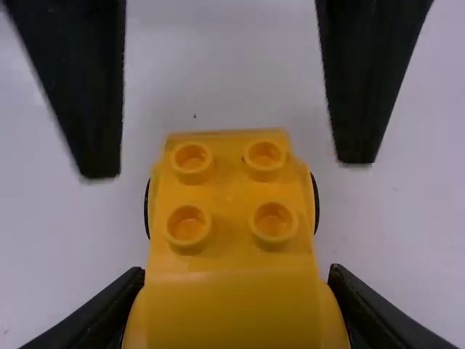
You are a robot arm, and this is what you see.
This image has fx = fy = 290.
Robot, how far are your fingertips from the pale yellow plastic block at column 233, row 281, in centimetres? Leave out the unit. 3.8
